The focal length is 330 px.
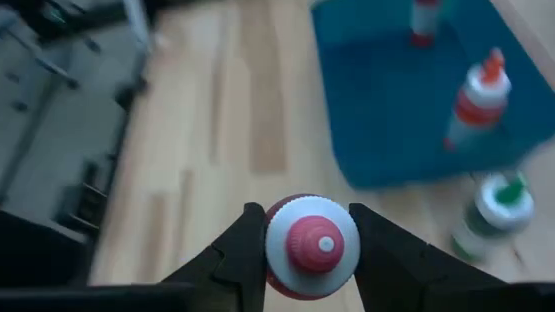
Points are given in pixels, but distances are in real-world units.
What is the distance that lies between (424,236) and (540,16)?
322 millimetres

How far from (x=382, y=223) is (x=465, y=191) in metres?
0.267

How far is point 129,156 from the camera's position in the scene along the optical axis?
44.6cm

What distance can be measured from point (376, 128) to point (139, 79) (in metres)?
0.381

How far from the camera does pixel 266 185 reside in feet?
1.198

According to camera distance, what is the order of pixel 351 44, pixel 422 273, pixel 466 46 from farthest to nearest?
pixel 351 44 > pixel 466 46 > pixel 422 273

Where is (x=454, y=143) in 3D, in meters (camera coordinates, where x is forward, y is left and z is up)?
(0.310, -0.170, 0.012)

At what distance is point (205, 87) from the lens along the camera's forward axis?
0.481 metres

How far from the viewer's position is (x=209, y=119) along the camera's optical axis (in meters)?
0.443

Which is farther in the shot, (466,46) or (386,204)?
(466,46)

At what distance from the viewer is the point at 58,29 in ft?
2.154

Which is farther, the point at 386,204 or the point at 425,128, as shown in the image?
the point at 425,128

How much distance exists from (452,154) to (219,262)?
0.857ft

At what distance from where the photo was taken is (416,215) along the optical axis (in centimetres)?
30.6

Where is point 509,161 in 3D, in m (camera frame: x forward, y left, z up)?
(0.291, -0.211, -0.005)

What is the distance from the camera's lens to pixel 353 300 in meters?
0.282

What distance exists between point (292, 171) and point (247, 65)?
0.660 feet

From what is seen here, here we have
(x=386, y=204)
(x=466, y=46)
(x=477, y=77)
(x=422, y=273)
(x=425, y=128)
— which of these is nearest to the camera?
(x=422, y=273)

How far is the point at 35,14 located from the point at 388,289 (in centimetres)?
80.6

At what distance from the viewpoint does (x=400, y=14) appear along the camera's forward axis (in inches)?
16.86

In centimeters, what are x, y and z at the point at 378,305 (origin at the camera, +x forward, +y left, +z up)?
(7.9, -2.5, -3.7)

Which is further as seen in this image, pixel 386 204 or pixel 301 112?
pixel 301 112

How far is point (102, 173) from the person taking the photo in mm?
426
